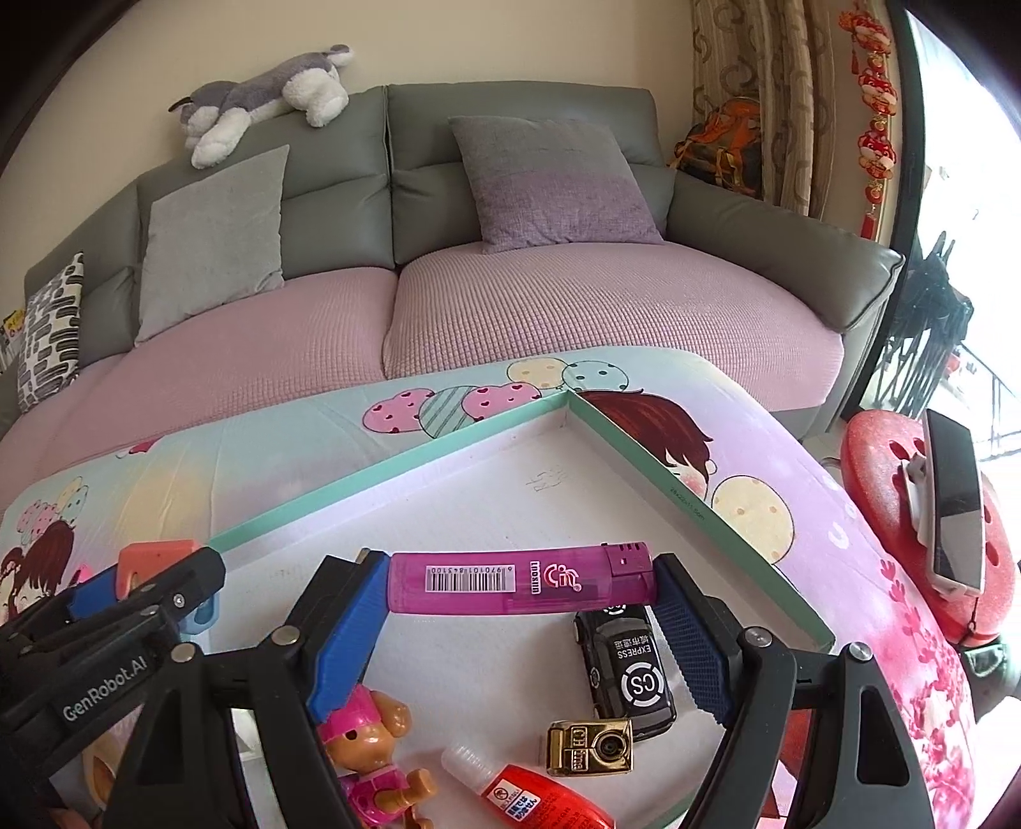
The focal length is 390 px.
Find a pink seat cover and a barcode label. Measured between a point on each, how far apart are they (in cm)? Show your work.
Pink seat cover: at (511, 307), depth ≈ 46.4 cm
Barcode label: at (469, 578), depth ≈ 10.8 cm
Offset across the image ≈ 21.5 cm
Depth offset = 46.4 - 10.8 = 35.6 cm
Straight-line distance = √(offset across the image² + depth offset²) = √(21.5² + 35.6²) = 41.6 cm
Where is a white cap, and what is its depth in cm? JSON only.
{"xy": [469, 763], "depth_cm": 11.6}
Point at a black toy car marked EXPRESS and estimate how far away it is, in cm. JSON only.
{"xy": [629, 670], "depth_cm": 13.3}
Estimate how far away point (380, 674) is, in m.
0.158
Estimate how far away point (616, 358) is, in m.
0.364
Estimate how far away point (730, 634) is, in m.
0.070
